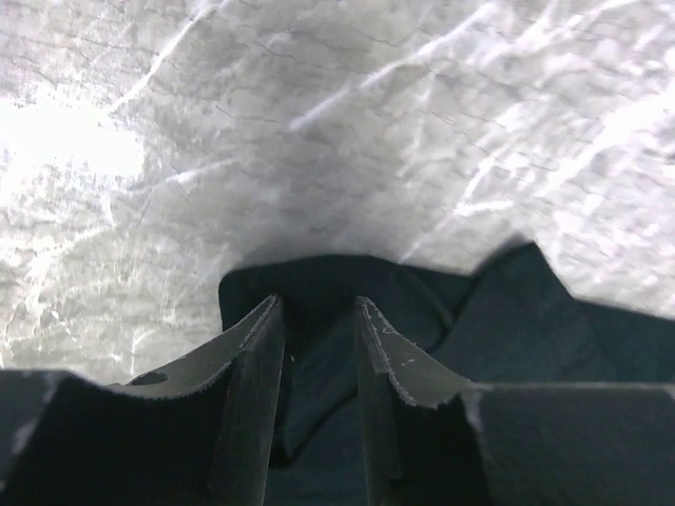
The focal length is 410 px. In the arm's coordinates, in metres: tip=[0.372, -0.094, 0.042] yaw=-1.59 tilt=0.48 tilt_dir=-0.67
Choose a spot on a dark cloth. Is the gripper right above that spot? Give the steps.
Dark cloth: at (502, 324)
Going straight down, the gripper lands at: (301, 264)
Offset right in the picture ≈ 0.103 m
Offset up in the picture ≈ -0.047 m
Picture right, in the arm's axes = (cos(yaw), sin(yaw)) = (cos(-1.59), sin(-1.59)) = (-0.019, -1.000)
Picture up, in the arm's axes = (-sin(yaw), cos(yaw)) = (1.000, -0.019)
Move = offset right × picture right + offset up × picture up = 0.103 × (-0.019, -1.000) + (-0.047) × (1.000, -0.019) = (-0.049, -0.102) m
Goal = tip + move = (0.372, -0.094) + (-0.049, -0.102) = (0.323, -0.196) m
Length of the move = √((-0.049)² + (-0.102)²) = 0.113 m
Lined up (within 0.02 m)? 0.113 ≥ 0.02, so no
